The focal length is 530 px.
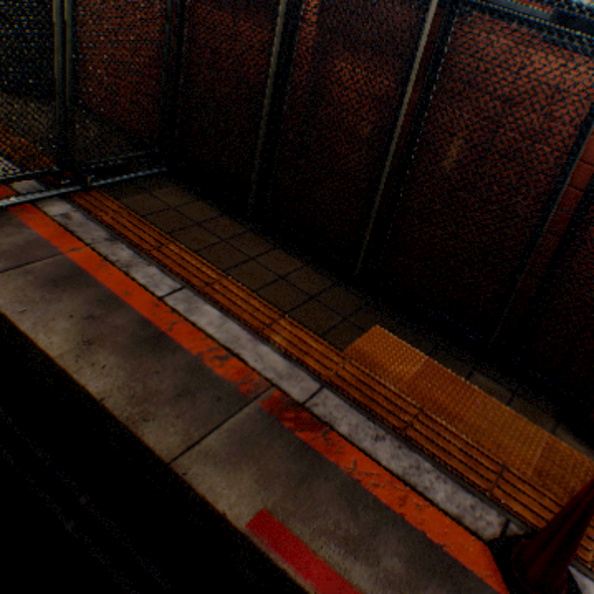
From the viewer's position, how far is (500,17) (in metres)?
3.02

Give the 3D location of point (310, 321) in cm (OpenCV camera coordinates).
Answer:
(13, 18, 419)

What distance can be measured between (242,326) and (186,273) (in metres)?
0.73

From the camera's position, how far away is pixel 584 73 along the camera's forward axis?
9.26 ft

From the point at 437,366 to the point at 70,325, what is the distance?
2571mm

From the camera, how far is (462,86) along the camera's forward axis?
141 inches

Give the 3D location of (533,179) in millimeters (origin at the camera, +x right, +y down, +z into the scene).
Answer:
(1574, -777, 3262)

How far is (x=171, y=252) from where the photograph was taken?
460 centimetres

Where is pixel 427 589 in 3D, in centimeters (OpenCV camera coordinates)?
(66, 143, 271)

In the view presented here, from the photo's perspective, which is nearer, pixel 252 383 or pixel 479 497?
pixel 479 497

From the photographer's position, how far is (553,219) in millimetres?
3530

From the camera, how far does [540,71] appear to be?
321 cm

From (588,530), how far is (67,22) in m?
5.23

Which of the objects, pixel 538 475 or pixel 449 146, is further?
pixel 449 146

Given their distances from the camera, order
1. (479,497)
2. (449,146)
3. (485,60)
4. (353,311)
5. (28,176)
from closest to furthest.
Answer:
(479,497)
(485,60)
(449,146)
(353,311)
(28,176)

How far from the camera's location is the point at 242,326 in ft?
13.2

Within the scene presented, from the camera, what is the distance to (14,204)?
473 cm

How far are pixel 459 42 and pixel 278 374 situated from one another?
2.65 meters

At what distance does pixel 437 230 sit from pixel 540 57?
1.52m

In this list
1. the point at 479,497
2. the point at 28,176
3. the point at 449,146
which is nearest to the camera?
the point at 479,497

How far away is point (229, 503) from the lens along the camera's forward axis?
294 centimetres

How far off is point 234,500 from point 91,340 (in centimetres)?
146

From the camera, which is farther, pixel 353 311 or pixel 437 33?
pixel 353 311
